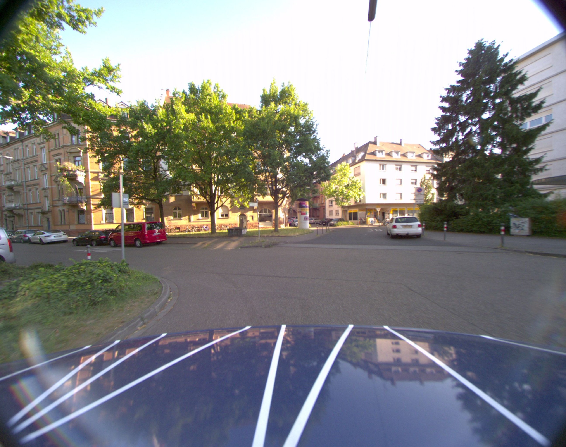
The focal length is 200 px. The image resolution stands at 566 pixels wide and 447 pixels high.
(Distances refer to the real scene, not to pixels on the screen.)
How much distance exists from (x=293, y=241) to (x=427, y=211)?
13.5m

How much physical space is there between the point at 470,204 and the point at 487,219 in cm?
157

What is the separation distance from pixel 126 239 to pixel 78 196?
19426 mm

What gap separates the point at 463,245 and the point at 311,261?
7673 mm

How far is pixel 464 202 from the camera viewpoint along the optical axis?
55.1 ft

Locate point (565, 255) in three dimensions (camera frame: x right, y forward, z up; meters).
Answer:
(9.55, 6.75, -1.03)

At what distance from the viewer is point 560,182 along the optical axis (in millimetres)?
17468

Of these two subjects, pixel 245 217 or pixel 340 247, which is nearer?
pixel 340 247

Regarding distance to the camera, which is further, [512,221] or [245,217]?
[245,217]

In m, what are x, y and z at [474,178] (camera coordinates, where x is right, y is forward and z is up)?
(13.68, 14.26, 3.40)

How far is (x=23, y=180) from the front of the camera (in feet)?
106

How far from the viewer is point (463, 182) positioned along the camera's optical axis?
1518 centimetres

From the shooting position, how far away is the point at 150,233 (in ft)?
49.5

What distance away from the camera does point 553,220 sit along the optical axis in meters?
11.0

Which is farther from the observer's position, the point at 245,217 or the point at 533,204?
the point at 245,217

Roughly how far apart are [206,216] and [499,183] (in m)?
36.4

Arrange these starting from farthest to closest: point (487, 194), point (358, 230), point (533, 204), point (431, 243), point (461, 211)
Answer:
1. point (358, 230)
2. point (461, 211)
3. point (487, 194)
4. point (533, 204)
5. point (431, 243)

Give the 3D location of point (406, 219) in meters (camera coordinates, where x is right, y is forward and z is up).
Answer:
(7.53, 12.21, 0.39)

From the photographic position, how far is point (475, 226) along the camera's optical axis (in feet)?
46.5

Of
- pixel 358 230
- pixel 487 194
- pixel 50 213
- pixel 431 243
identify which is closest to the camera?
pixel 431 243

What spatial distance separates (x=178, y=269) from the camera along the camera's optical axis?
7651 millimetres

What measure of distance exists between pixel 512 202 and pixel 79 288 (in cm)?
2078

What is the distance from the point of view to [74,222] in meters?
27.9
